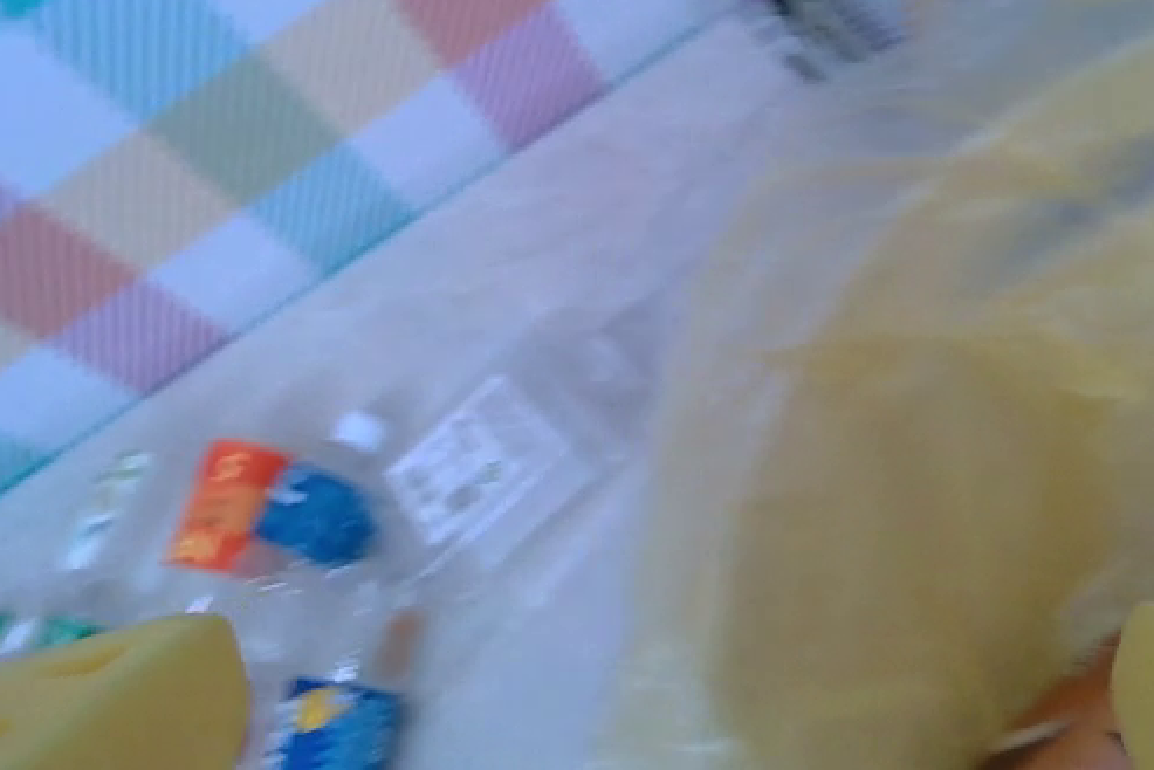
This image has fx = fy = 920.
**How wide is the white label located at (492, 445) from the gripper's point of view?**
The white label located at (492, 445): about 8.6 cm.

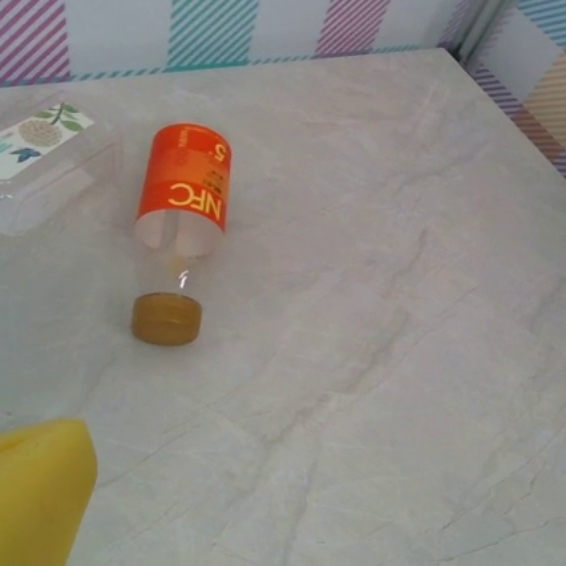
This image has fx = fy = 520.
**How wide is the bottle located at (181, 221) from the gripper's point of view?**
The bottle located at (181, 221): about 5.4 cm.

